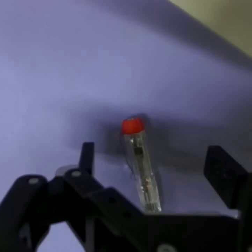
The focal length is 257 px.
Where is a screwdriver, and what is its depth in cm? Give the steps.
Pixel: (143, 164)
Edge pixels: (130, 168), (150, 163)
Span in pixels = sqrt((150 - 130)^2 + (168 - 163)^2) = 21 px
Real span ≈ 1.5 cm
Depth = focal length * real span / span in pixels = 257 * 1.5 / 21 = 18.4 cm
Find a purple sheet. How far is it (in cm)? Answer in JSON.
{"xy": [2, 87], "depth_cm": 18.0}
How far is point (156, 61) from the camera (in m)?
0.176
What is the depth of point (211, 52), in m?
0.174
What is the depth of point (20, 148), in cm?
18.9
